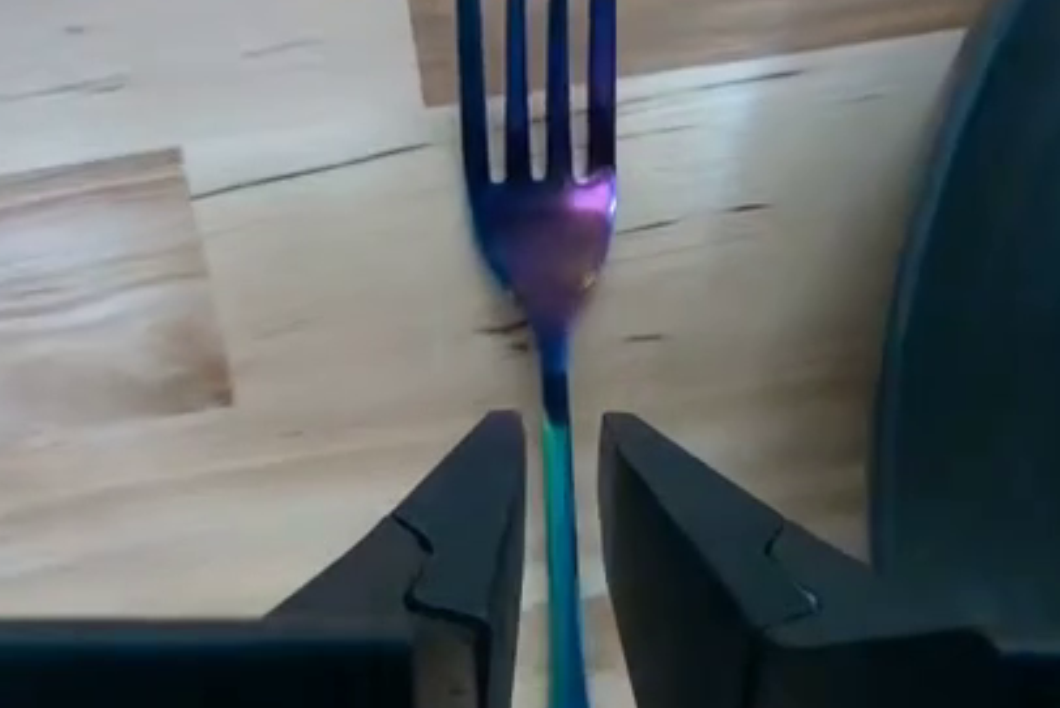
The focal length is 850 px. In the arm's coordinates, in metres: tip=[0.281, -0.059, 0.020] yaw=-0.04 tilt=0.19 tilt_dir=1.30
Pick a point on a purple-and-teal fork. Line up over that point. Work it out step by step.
Purple-and-teal fork: pixel (544, 223)
Spot straight below the gripper: (549, 389)
Error right in the picture ≈ 0.000 m
Error up in the picture ≈ 0.028 m
Picture right, in the arm's axes = (cos(yaw), sin(yaw)) = (cos(-0.04), sin(-0.04)) = (0.999, -0.040)
Picture up, in the arm's axes = (-sin(yaw), cos(yaw)) = (0.040, 0.999)
Move = error right × picture right + error up × picture up = 0.000 × (0.999, -0.040) + 0.028 × (0.040, 0.999) = (0.001, 0.028) m
New position = tip + move = (0.281, -0.059) + (0.001, 0.028) = (0.282, -0.031) m
Length of the move = √(0.001² + 0.028²) = 0.028 m
Lined up before moving (within 0.02 m)? 0.028 ≥ 0.02, so no
